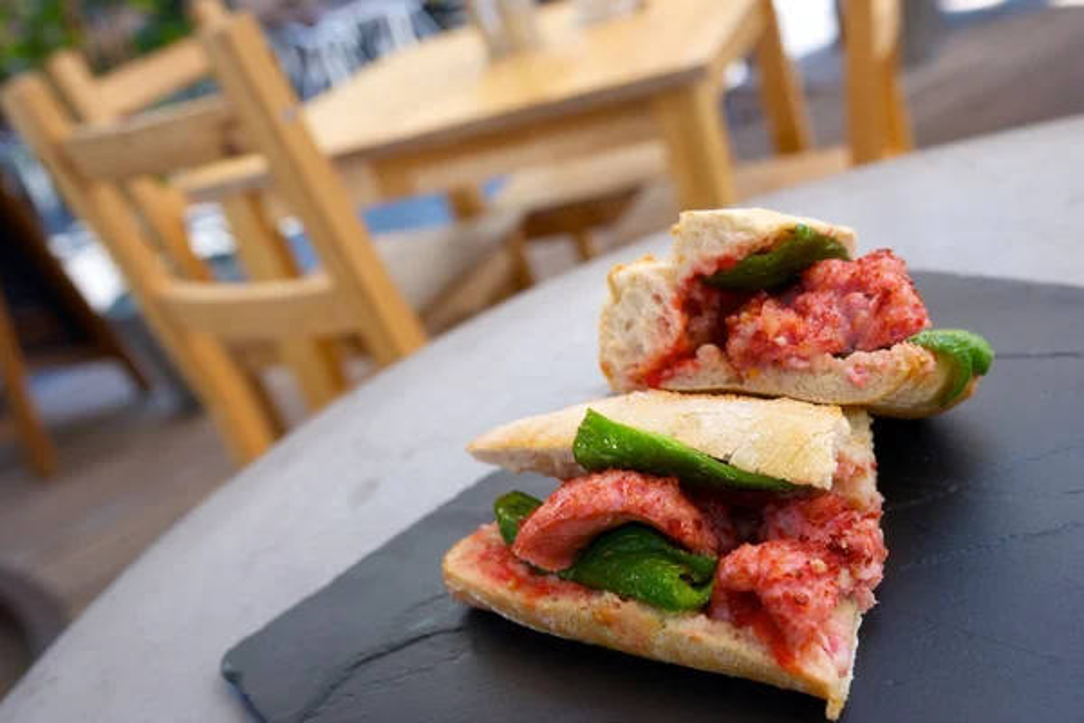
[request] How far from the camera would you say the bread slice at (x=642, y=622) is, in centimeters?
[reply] Approximately 41cm.
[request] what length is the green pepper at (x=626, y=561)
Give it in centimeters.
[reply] 7cm or so.
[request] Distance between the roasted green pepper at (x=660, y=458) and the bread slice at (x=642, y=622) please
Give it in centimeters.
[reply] Close to 5cm.
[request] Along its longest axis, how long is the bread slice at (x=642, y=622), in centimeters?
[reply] About 12cm, I think.
